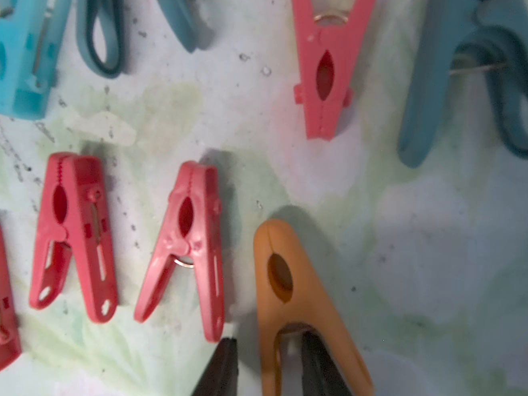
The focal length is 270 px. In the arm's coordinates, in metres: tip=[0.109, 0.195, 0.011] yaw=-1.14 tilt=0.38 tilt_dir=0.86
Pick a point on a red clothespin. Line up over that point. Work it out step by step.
Red clothespin: at (327, 45)
Going straight down, the gripper lands at: (263, 347)
Error right in the image: about 0.019 m
Error up in the image: about 0.089 m
Image right, in the arm's axes = (cos(yaw), sin(yaw)) = (cos(-1.14), sin(-1.14)) = (0.418, -0.909)
Image up, in the arm's axes = (-sin(yaw), cos(yaw)) = (0.909, 0.418)
Move = error right * image right + error up * image up = 0.019 * (0.418, -0.909) + 0.089 * (0.909, 0.418) = (0.089, 0.020) m
New position = tip + move = (0.109, 0.195) + (0.089, 0.020) = (0.198, 0.215) m
Length of the move = sqrt(0.089^2 + 0.020^2) = 0.091 m
Lined up to begin with (within 0.02 m)? 0.091 >= 0.02, so no
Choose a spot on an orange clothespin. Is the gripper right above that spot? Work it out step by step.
Orange clothespin: at (292, 299)
Going straight down, the gripper lands at: (263, 347)
Error right in the image: about 0.011 m
Error up in the image: about 0.020 m
Image right, in the arm's axes = (cos(yaw), sin(yaw)) = (cos(-1.14), sin(-1.14)) = (0.418, -0.909)
Image up, in the arm's axes = (-sin(yaw), cos(yaw)) = (0.909, 0.418)
Move = error right * image right + error up * image up = 0.011 * (0.418, -0.909) + 0.020 * (0.909, 0.418) = (0.023, -0.002) m
New position = tip + move = (0.109, 0.195) + (0.023, -0.002) = (0.132, 0.193) m
Length of the move = sqrt(0.023^2 + (-0.002)^2) = 0.023 m
Lined up (within 0.02 m)? 0.023 >= 0.02, so no
